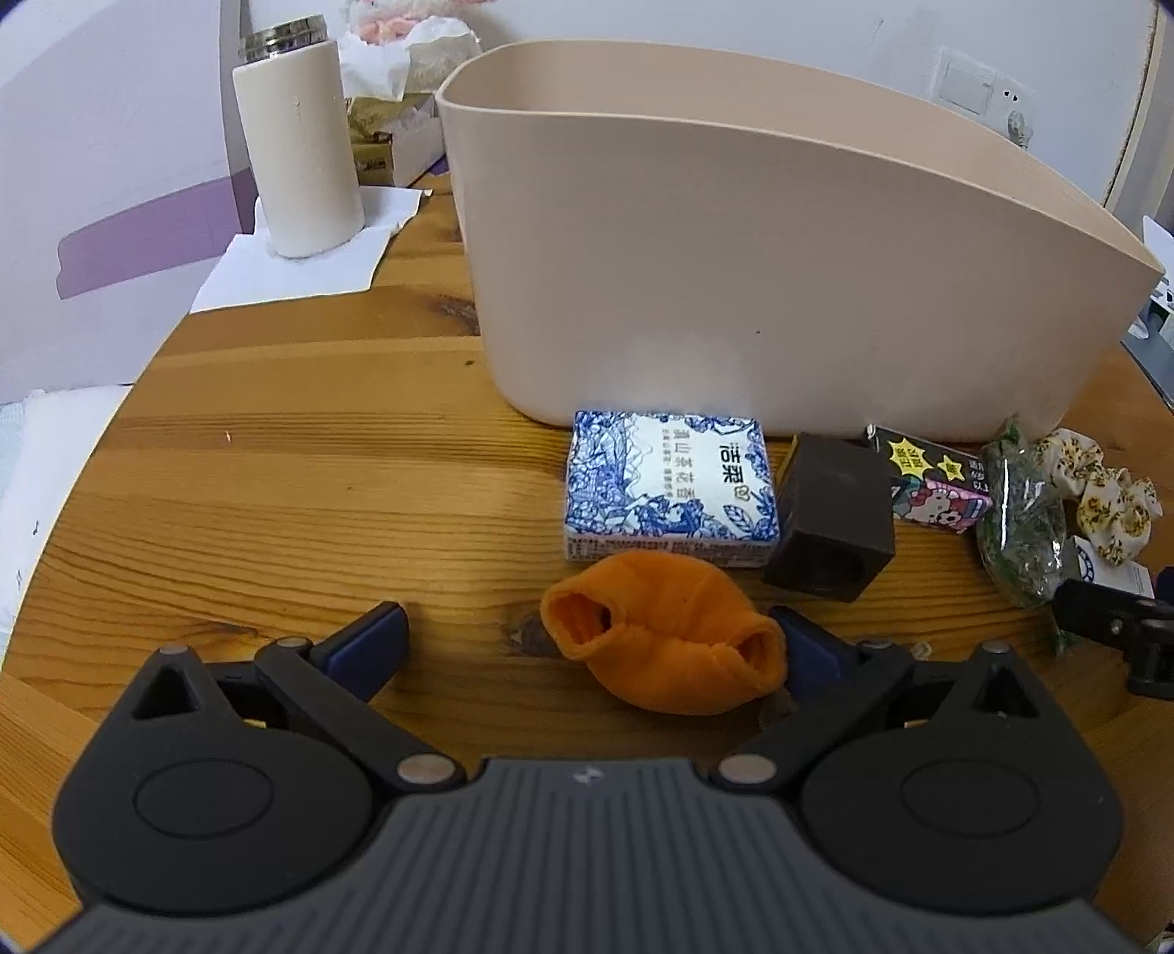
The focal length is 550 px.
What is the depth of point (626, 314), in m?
0.149
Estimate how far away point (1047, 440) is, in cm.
19.4
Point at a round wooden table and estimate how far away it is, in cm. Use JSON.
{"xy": [294, 484], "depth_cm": 18.5}
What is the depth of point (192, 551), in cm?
16.5
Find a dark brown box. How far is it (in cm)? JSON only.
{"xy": [833, 528], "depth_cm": 14.3}
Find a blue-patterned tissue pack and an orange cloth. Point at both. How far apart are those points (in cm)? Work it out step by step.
Blue-patterned tissue pack: pixel (668, 488), depth ≈ 16.2 cm
Orange cloth: pixel (668, 642), depth ≈ 13.1 cm
Gap in the image plane ≈ 3.8 cm
Depth gap = 16.2 - 13.1 = 3.1 cm
Total distance = √(gap in the image plane² + depth gap²) = √(3.8² + 3.1²) = 4.9 cm
